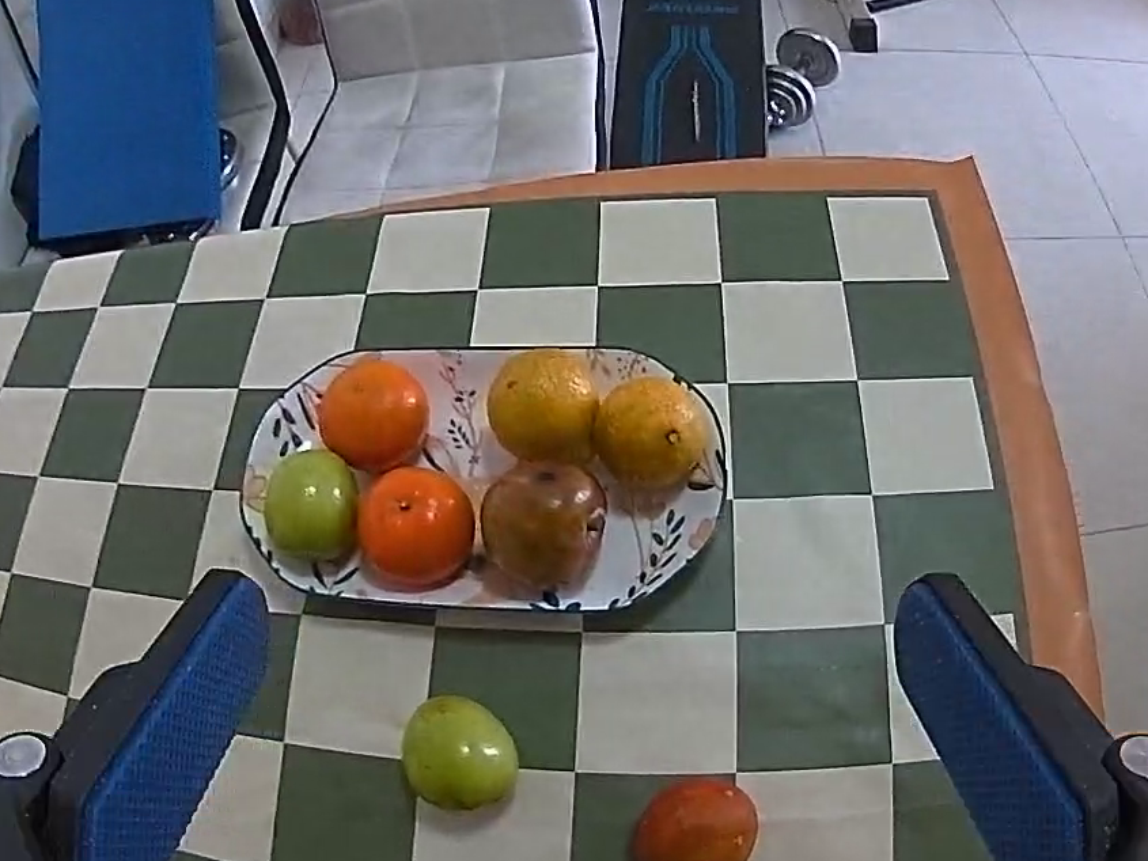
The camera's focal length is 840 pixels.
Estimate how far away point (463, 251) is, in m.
0.576
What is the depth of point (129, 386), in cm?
54.8
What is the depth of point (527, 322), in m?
0.537
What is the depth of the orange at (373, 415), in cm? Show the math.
True span ~ 6.2 cm
Edge pixels: (335, 377), (413, 454)
Apparent span = sqrt((413 - 335)**2 + (454 - 377)**2) = 110 px
Distance from the camera = focal length * true span / apparent span = 840 * 6.2 / 110 = 47.3 cm
